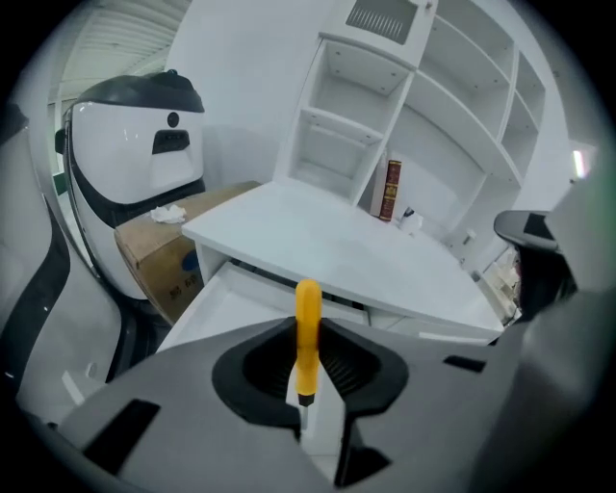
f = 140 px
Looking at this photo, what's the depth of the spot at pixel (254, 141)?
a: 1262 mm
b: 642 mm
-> b
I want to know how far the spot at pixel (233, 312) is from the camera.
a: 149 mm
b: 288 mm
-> b
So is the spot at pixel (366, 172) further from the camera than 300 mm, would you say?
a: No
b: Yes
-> b
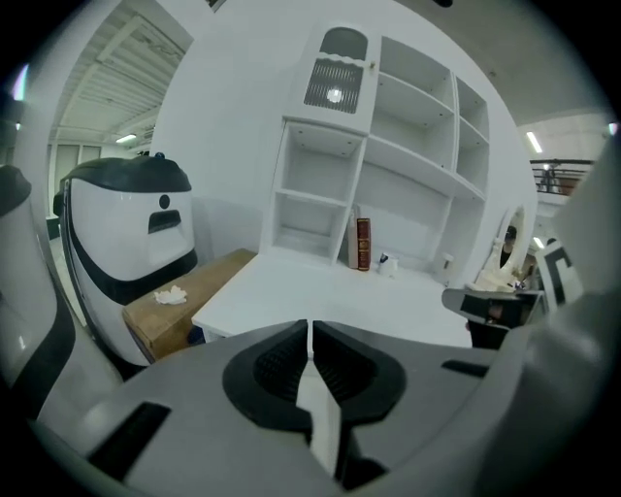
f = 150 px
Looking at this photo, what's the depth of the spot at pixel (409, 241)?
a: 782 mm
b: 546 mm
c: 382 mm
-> a
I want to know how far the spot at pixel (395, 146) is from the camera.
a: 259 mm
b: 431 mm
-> b
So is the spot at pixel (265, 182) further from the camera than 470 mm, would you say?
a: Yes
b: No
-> a
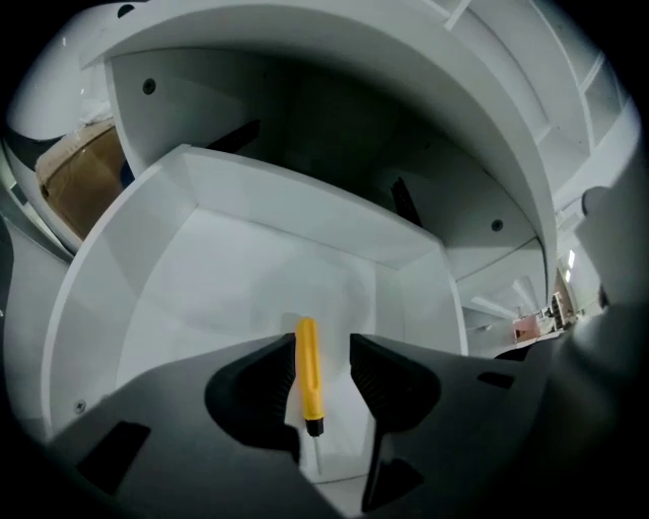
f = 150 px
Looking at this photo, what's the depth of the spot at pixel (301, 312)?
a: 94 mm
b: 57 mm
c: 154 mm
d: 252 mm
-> c
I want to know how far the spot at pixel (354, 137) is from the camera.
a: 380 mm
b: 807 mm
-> a
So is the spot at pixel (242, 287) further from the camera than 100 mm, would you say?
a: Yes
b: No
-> a
